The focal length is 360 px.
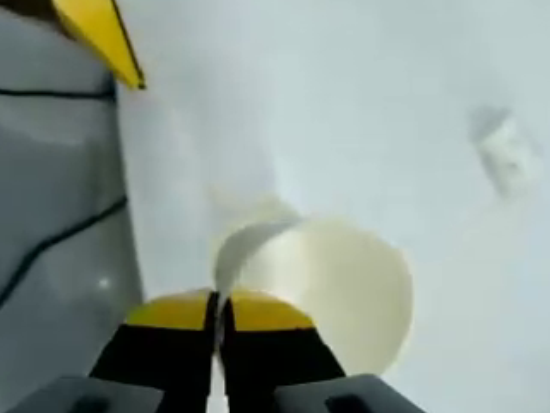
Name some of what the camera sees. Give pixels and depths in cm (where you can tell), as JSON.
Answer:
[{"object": "held cup", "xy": [333, 288]}, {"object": "grey chair", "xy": [17, 211], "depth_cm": 23.1}]

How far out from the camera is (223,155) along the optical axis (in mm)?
335

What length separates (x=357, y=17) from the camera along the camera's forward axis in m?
0.360

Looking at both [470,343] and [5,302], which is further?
[470,343]

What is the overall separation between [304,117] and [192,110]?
10.9 cm

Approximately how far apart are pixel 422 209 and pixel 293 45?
8.58 inches

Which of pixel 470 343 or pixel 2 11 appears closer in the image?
pixel 2 11

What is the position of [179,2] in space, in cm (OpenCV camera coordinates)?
(-9.8, -21.5, 33.2)

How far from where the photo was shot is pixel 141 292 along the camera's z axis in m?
0.356

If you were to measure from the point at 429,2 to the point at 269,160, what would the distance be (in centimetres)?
28.9

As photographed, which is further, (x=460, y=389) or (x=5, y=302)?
(x=460, y=389)

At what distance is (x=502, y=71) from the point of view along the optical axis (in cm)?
38.9

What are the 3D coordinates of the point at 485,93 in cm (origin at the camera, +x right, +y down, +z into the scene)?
(26.7, -12.2, 38.2)

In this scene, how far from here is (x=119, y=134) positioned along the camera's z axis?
34.2 centimetres

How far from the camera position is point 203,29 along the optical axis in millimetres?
335

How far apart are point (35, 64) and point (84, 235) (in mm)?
160

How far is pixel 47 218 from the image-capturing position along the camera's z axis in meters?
0.259

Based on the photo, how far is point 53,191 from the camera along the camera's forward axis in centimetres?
26.7
